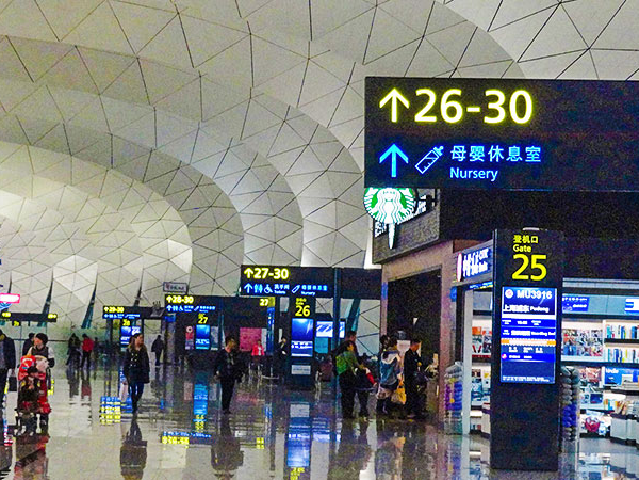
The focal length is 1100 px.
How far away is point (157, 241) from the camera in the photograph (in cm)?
7936

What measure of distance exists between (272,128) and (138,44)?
35.0ft

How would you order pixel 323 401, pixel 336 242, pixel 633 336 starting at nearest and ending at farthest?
1. pixel 633 336
2. pixel 323 401
3. pixel 336 242

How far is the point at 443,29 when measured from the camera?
3245cm

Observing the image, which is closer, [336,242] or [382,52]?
[382,52]

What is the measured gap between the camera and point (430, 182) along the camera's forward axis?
10.3 metres

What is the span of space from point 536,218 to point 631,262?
84.3 inches

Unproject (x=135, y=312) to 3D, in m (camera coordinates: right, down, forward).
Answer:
(-12.00, 4.70, 71.53)

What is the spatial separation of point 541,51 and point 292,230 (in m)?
31.1

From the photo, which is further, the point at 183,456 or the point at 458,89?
the point at 183,456

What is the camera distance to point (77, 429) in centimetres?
1756

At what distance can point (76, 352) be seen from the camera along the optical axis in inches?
1850

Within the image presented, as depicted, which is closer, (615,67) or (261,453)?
(261,453)

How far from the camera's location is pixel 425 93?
34.5 feet

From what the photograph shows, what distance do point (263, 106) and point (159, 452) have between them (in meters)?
31.8

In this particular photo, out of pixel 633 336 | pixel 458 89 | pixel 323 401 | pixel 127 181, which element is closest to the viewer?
pixel 458 89

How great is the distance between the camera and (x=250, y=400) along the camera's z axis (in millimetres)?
28293

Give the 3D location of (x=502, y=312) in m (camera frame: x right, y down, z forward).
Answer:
(2.33, 0.92, 14.21)

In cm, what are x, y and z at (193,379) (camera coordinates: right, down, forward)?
(-482, 531, 4195)

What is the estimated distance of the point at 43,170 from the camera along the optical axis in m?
63.3

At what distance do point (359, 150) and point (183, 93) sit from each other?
7.58m

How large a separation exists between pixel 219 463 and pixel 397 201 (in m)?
11.6

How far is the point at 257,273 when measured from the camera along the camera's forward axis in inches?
1434
